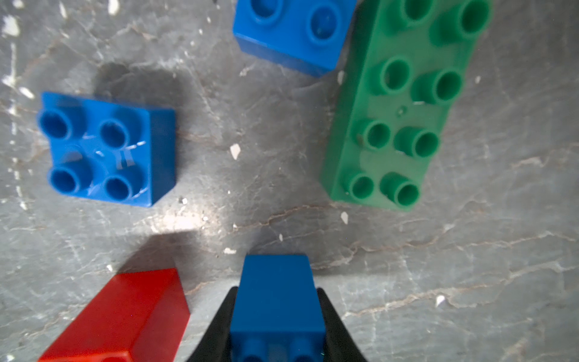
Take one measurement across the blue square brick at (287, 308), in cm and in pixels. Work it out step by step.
Real size ≈ 3.1 cm
Edges: (234, 308), (321, 308)
Size in pixels = 321 - 234 = 87 px
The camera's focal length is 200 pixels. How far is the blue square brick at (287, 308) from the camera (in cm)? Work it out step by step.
Distance = focal length · real size / size in pixels = 200 · 3.1 / 87 = 7.1 cm
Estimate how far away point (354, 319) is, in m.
0.119
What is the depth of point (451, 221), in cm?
10.1
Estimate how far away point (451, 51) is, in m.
0.060
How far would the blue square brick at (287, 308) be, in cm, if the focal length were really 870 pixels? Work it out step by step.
Distance = focal length · real size / size in pixels = 870 · 3.1 / 87 = 31.0 cm
